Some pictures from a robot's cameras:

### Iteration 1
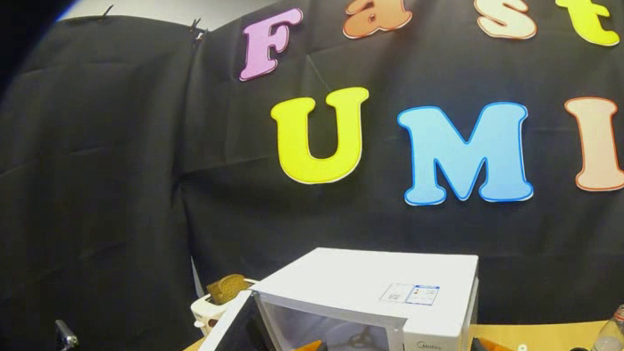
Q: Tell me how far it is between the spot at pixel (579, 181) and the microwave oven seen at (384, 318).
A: approx. 597 mm
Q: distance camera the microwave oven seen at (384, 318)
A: approx. 340 mm
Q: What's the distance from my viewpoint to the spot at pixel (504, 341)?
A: approx. 413 mm

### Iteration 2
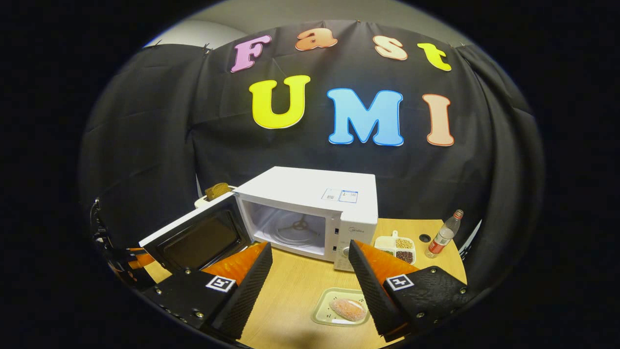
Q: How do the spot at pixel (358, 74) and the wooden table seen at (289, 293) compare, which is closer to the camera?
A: the wooden table seen at (289, 293)
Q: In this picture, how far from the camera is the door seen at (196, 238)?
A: approx. 298 mm
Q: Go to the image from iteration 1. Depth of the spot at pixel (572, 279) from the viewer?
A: approx. 448 mm
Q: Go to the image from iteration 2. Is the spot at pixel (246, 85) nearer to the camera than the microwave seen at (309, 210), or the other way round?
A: the microwave seen at (309, 210)

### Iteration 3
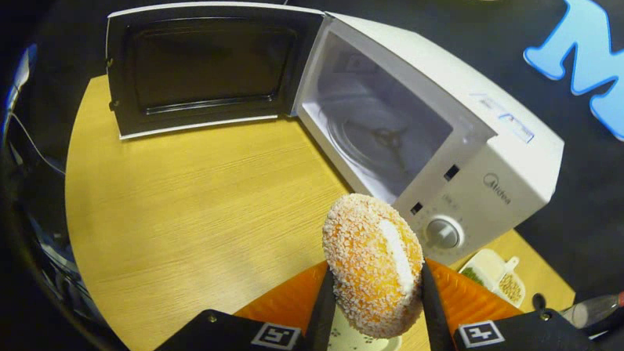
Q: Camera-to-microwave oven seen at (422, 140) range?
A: approx. 447 mm

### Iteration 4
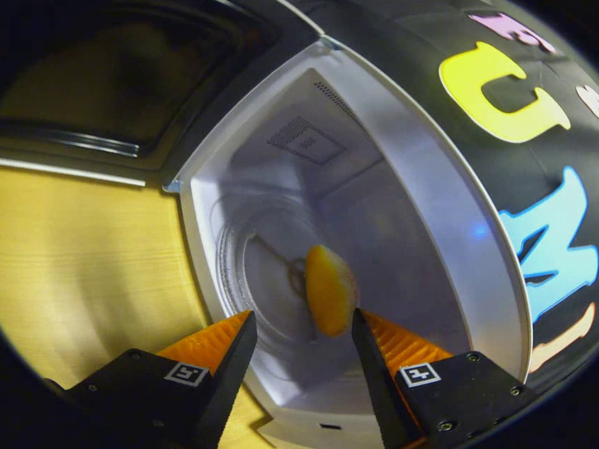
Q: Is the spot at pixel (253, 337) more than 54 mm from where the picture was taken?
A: yes
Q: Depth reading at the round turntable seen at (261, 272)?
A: approx. 215 mm
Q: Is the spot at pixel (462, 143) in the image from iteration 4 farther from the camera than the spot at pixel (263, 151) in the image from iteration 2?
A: no
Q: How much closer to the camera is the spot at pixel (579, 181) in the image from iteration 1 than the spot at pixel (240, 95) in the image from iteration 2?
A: 243 mm

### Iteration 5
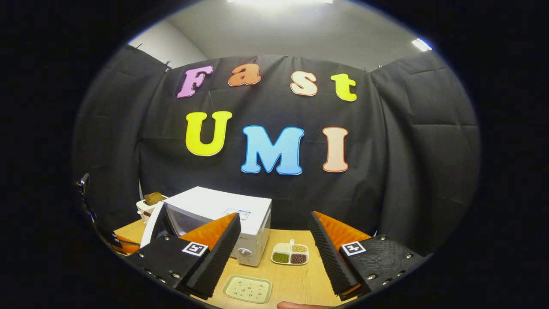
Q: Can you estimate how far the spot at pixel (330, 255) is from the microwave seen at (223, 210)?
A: approx. 425 mm
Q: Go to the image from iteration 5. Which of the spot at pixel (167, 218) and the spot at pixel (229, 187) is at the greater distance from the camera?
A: the spot at pixel (229, 187)
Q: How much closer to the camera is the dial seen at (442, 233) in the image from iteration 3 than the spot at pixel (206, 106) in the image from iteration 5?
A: 538 mm
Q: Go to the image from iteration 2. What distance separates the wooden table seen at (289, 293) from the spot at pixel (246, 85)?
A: approx. 1033 mm
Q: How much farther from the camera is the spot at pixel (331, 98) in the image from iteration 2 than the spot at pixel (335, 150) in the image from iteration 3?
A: 218 mm
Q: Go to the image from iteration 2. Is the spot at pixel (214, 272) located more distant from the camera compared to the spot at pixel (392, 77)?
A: no
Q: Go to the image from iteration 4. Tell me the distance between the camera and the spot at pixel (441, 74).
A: approx. 325 mm
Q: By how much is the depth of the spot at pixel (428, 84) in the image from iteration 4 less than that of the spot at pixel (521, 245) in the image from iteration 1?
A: 191 mm
